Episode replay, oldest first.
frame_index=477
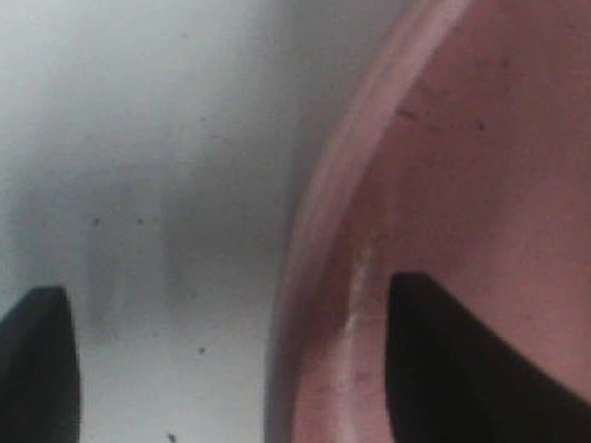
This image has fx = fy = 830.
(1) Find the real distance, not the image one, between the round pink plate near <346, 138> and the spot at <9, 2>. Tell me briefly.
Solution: Roughly 0.057 m.
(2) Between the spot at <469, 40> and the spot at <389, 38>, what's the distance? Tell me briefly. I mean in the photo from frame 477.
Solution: I'd say 0.013 m.
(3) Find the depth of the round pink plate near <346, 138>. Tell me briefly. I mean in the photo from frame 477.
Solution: Roughly 0.134 m from the viewpoint.
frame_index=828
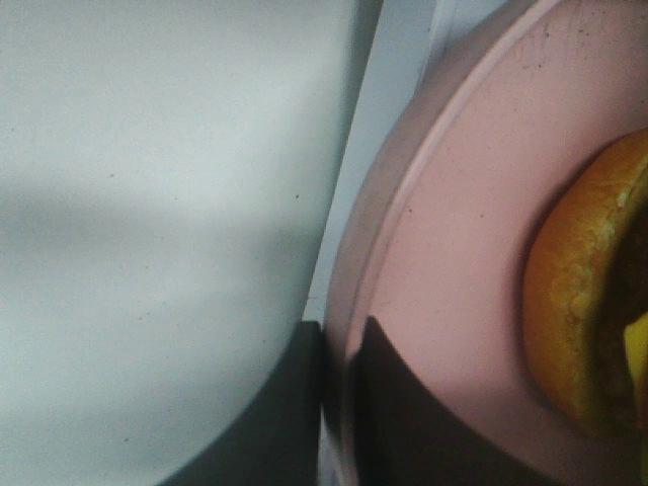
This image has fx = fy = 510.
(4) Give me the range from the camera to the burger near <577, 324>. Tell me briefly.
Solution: 0.128 m, roughly.
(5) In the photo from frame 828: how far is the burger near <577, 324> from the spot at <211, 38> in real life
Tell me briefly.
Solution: Roughly 0.142 m in a straight line.
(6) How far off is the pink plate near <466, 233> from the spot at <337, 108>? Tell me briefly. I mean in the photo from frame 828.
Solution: Somewhere around 0.099 m.
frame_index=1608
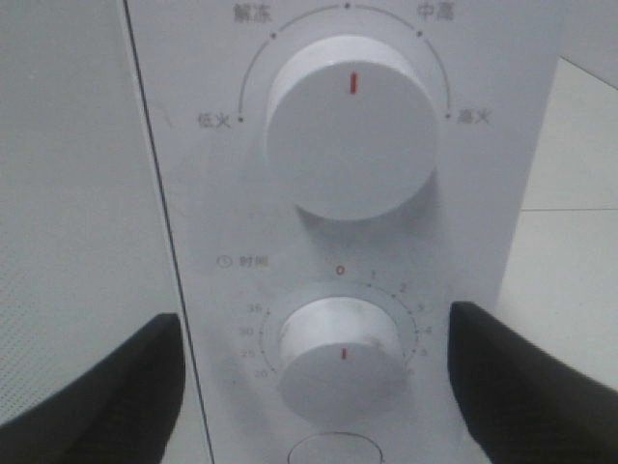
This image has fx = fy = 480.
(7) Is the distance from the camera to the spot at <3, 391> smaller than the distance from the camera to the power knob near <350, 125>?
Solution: no
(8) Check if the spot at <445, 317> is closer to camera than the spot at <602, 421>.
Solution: no
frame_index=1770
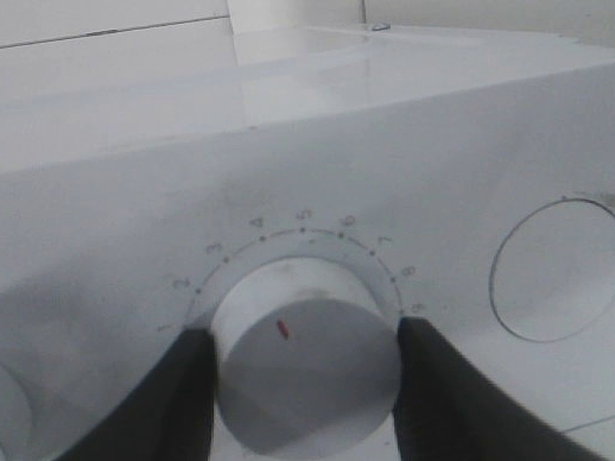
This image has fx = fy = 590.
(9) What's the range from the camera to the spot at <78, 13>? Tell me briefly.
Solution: It's 0.681 m away.
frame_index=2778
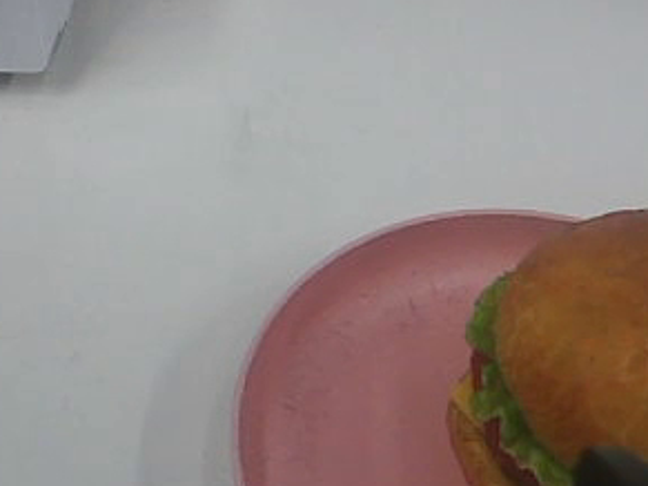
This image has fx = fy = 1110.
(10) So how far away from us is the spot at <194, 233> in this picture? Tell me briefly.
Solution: Estimated at 0.473 m.
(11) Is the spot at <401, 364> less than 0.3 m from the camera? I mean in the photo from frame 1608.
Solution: yes
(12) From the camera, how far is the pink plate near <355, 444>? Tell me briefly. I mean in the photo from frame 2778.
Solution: Approximately 0.384 m.
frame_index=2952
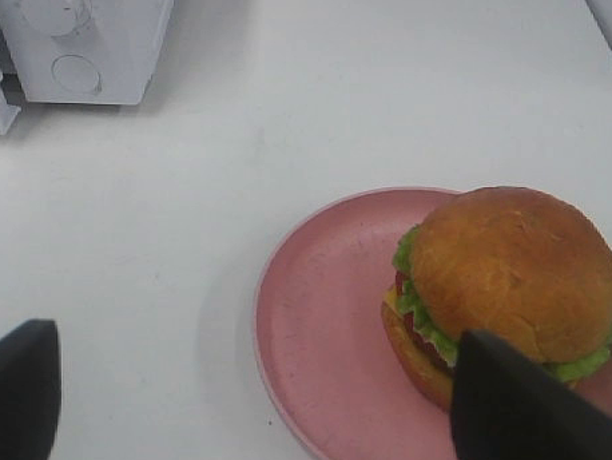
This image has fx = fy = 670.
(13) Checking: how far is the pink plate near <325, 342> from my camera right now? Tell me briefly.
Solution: Around 0.380 m.
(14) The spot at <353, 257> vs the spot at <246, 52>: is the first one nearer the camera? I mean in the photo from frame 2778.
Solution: yes
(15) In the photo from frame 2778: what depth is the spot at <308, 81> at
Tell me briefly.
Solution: Somewhere near 0.537 m.
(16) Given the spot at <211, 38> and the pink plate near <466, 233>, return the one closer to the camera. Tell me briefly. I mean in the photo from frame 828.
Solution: The pink plate near <466, 233> is in front.
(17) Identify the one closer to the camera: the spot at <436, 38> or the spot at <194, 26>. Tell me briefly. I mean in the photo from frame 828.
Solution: Going with the spot at <436, 38>.
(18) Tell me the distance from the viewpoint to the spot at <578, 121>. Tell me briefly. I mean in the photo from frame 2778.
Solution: Estimated at 0.517 m.
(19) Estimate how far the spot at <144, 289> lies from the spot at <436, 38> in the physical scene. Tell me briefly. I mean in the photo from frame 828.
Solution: They're about 0.127 m apart.
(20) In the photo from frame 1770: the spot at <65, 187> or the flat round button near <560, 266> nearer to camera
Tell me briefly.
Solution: The spot at <65, 187>.
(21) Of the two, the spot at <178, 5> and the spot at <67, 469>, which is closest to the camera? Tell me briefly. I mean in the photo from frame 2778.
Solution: The nearer one is the spot at <67, 469>.
